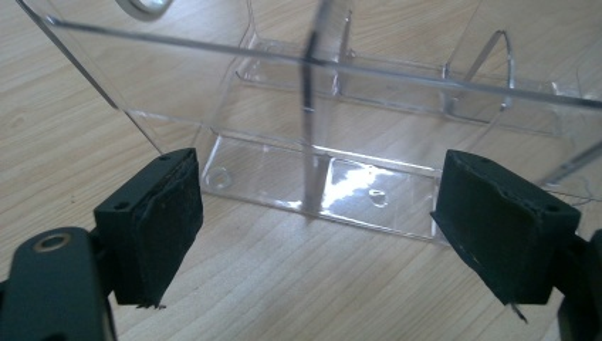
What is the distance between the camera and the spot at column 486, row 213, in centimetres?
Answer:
I'd estimate 7.9 cm.
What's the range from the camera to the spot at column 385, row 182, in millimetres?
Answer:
I'd estimate 199 mm.
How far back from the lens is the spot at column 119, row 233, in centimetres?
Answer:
6.5 cm or so.
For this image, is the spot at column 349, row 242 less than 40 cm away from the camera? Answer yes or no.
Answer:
yes
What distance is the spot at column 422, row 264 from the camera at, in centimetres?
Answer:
About 17.5 cm.
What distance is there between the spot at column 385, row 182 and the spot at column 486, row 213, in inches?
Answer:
They're about 4.7 in apart.
